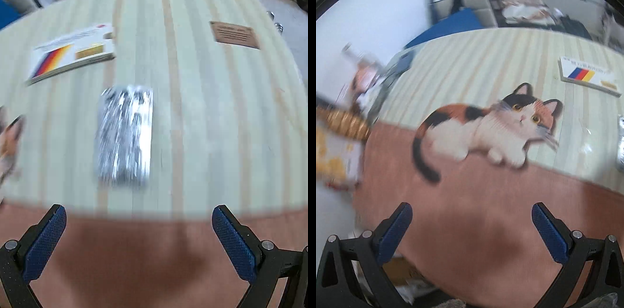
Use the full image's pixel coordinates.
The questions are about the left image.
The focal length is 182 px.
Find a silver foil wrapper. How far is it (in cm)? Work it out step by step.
Pixel: (124, 135)
Endpoints: (120, 186), (126, 85)
Size in the image = sqrt((126 - 120)**2 + (186 - 85)**2) = 101 px
Actual size ~ 12.5 cm
Distance from the camera = focal length * actual size / size in the image = 182 * 12.5 / 101 = 22.5 cm
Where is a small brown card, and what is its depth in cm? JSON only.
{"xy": [235, 34], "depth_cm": 20.8}
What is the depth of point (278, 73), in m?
0.191
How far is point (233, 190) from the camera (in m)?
0.187
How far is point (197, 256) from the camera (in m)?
0.184
